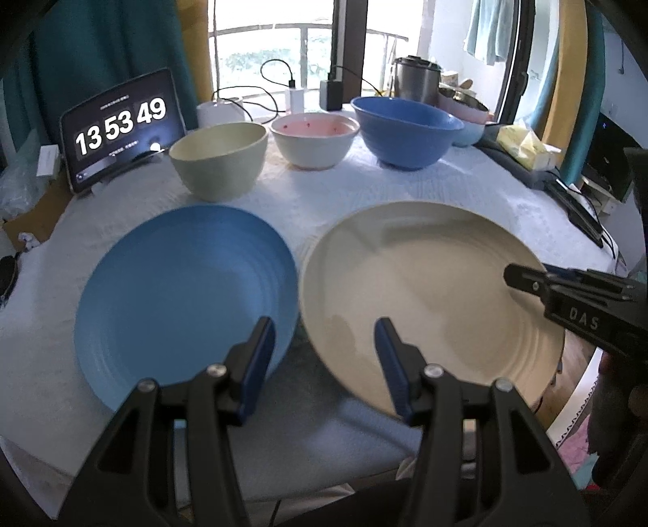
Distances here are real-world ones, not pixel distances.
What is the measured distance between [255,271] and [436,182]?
273 mm

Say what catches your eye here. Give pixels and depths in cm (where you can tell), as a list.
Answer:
- beige plate (425, 292): 16.8 cm
- blue plate (182, 300): 17.3 cm
- big blue bowl (405, 129): 25.1 cm
- clock (121, 125)
- cream bowl (218, 161): 21.0 cm

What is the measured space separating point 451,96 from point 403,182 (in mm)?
306

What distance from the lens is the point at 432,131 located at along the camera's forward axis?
24.4 centimetres

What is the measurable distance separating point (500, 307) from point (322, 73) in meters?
2.200

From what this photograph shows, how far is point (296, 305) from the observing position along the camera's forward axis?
0.508 feet

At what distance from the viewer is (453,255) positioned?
18.3 centimetres

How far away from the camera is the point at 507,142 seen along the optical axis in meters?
0.369

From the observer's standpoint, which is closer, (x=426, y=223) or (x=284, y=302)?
(x=284, y=302)

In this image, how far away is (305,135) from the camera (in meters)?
0.345

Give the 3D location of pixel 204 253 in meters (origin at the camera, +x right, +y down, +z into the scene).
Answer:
(-0.105, -0.007, 0.203)

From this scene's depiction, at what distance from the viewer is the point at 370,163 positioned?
33.8cm

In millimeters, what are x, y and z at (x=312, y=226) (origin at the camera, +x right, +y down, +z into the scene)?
(-9, -34, 240)

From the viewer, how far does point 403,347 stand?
0.298 feet

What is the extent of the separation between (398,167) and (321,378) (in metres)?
0.306

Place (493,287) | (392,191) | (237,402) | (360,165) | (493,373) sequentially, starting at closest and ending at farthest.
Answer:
(237,402)
(493,373)
(493,287)
(392,191)
(360,165)

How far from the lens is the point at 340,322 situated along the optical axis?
0.146 metres

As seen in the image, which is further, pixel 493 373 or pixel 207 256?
pixel 207 256
